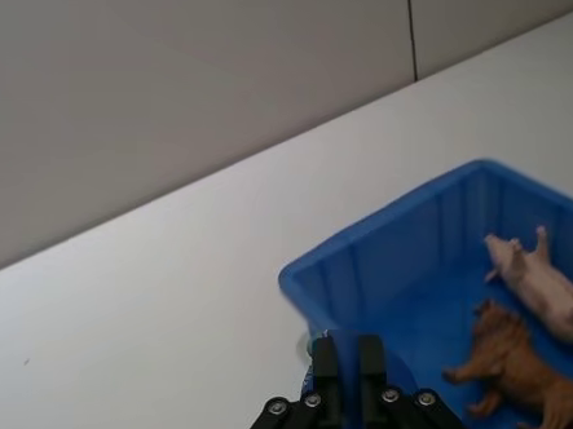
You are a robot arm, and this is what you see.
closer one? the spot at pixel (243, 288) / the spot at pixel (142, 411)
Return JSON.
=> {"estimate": "spot at pixel (142, 411)"}
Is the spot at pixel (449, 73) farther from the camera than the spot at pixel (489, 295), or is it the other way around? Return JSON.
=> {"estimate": "spot at pixel (449, 73)"}
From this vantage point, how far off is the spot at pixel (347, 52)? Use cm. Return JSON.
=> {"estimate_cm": 57.1}
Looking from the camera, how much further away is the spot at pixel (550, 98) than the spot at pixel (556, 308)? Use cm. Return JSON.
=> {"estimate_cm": 24.7}
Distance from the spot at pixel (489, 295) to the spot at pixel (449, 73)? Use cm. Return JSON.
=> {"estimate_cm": 37.5}
